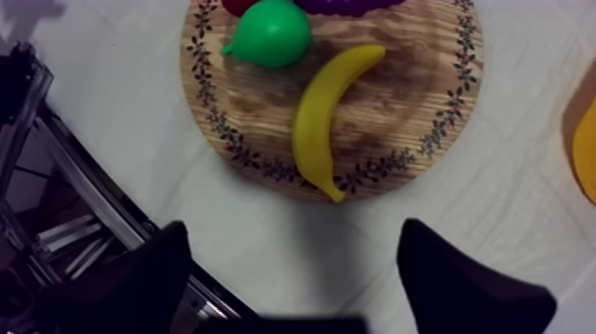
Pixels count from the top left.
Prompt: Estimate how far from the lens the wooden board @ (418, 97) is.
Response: 0.313 m

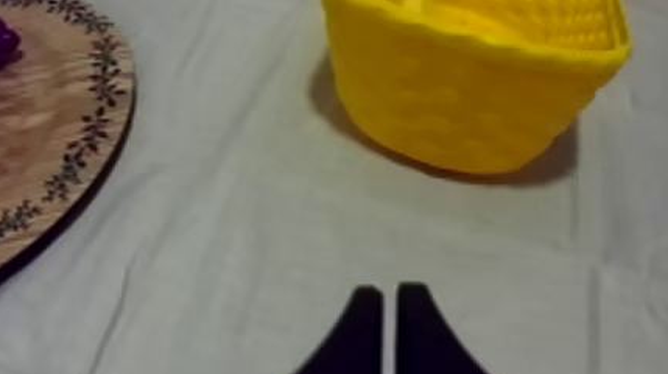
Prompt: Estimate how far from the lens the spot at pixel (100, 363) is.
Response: 0.259 m

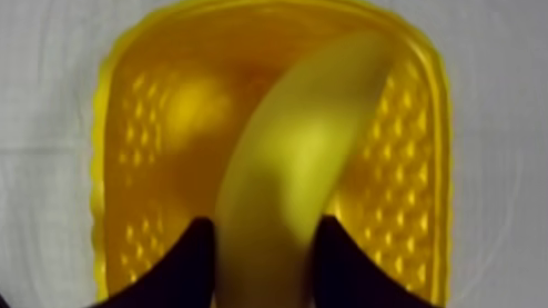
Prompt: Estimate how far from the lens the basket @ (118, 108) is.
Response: 0.203 m

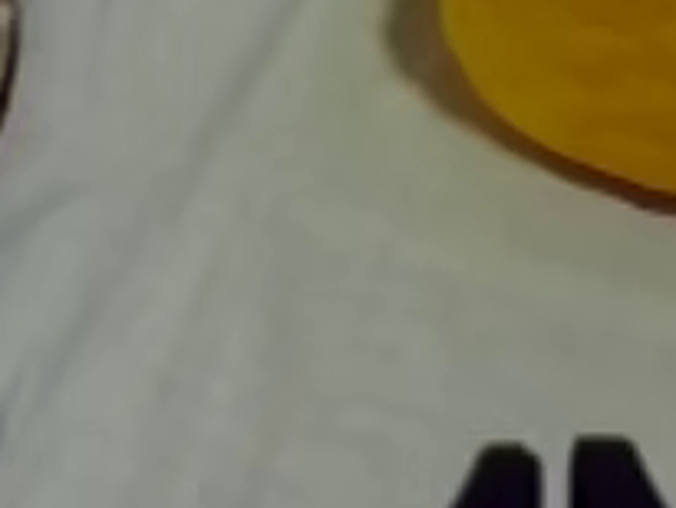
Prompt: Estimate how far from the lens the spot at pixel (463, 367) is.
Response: 0.318 m

